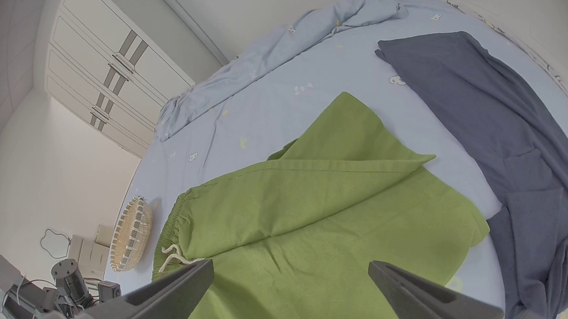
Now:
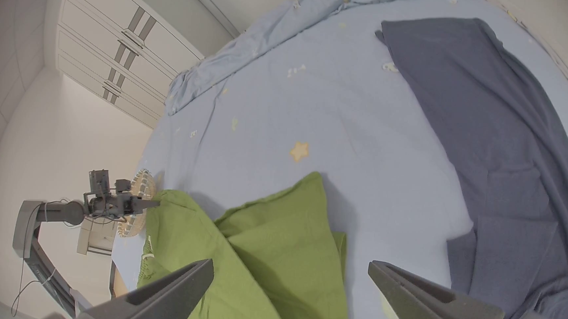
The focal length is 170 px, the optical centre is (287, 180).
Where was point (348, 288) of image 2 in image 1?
hidden
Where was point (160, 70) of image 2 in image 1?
[149, 96]
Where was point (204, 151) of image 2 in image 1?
[209, 173]
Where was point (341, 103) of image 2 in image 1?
hidden
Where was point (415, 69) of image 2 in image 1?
[420, 80]
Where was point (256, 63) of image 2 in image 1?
[257, 85]
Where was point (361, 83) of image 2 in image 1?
[373, 96]
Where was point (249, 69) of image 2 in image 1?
[250, 90]
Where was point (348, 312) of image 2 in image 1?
hidden
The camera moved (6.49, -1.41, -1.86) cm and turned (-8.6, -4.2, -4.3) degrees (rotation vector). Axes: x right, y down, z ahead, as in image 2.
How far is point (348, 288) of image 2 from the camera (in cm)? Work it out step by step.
Same point in image 1: hidden, so can't triangulate
Depth by eye ≈ 16.2 cm
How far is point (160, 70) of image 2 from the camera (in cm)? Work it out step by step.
Same point in image 1: (149, 96)
Lens distortion: too large to triangulate
Depth by eye ≈ 108.6 cm
